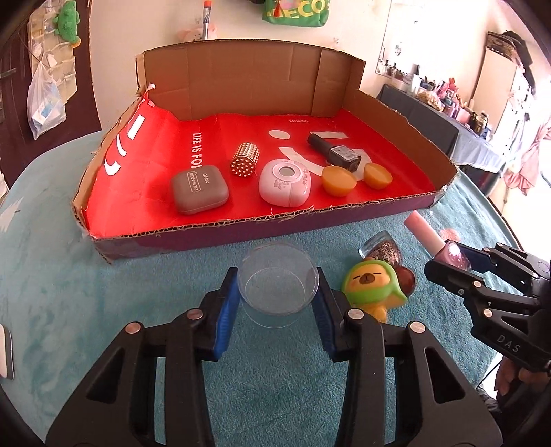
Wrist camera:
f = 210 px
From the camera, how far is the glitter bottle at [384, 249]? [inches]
around 5.7 inches
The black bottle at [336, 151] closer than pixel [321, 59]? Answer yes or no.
yes
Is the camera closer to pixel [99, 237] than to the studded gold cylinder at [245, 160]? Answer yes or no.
yes
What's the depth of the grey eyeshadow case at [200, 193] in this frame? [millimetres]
around 166 millimetres
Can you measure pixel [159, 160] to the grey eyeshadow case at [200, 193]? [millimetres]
around 90 millimetres
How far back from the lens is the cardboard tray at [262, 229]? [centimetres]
around 14.3 centimetres
